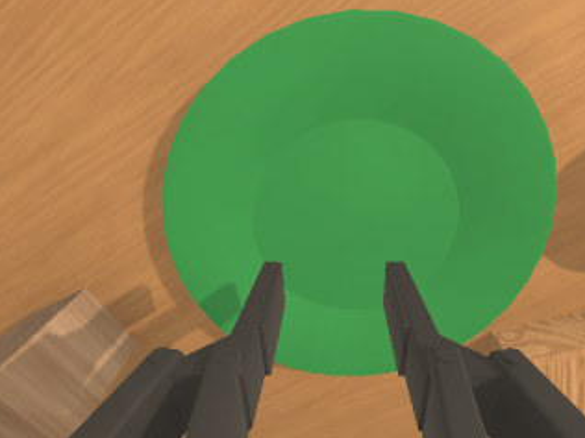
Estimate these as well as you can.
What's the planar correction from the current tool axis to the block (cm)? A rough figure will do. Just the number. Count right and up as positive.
[-15, -7]
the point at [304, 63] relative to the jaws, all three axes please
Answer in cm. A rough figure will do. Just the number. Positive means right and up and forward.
[-1, +7, +7]
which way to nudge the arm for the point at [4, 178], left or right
left
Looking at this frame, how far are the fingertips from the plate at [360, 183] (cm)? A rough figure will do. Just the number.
8
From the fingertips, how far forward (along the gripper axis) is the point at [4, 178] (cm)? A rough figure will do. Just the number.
8
